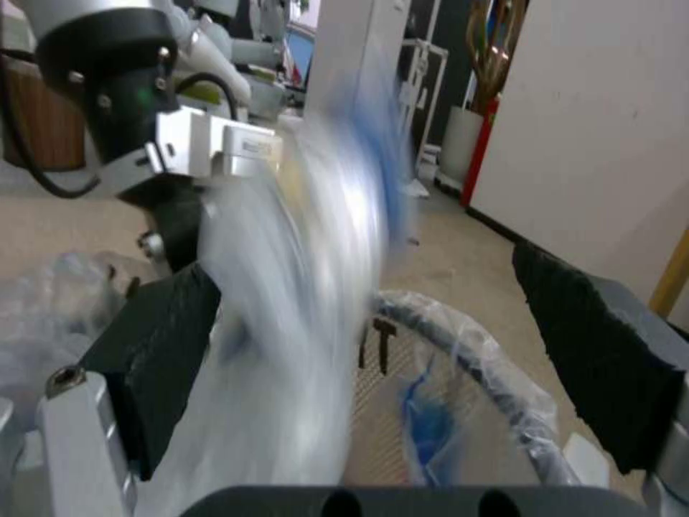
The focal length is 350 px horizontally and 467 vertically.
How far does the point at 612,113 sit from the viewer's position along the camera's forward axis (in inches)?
66.78

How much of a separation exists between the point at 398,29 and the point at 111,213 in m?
1.728

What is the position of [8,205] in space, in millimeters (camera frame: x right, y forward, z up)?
(-908, 936, 104)

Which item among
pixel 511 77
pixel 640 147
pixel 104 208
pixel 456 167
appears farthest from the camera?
pixel 456 167

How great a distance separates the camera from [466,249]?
1.761 metres

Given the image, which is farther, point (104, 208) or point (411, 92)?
point (411, 92)

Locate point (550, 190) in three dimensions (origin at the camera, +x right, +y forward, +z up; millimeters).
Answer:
(1128, 1912, 272)

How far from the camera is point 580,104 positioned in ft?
5.887

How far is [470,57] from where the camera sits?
255.7 cm

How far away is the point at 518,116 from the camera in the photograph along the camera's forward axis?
2029 mm

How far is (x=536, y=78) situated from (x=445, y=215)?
2.449ft

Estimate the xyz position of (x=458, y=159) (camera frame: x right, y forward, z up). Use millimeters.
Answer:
(824, 2538, 530)

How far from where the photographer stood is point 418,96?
7.887ft

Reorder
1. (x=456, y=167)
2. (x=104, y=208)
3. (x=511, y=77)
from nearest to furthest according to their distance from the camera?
(x=104, y=208)
(x=511, y=77)
(x=456, y=167)

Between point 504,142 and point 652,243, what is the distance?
0.819 metres

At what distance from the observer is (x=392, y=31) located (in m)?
2.045

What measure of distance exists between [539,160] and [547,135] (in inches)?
4.17

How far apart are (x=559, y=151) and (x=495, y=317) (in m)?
1.044

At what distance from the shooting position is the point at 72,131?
46.85 inches

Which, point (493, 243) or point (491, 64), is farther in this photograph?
point (491, 64)

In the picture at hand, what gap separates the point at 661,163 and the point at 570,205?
0.374 meters

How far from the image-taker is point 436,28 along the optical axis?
2.492m
